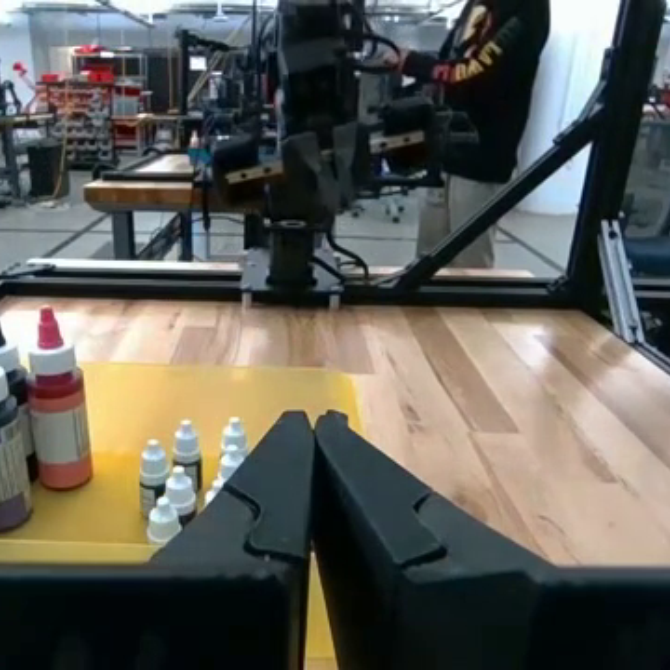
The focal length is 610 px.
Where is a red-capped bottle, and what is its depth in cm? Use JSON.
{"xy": [58, 380], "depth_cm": 36.0}
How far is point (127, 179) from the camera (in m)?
1.854
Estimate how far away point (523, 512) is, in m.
0.378
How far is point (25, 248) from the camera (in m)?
3.477
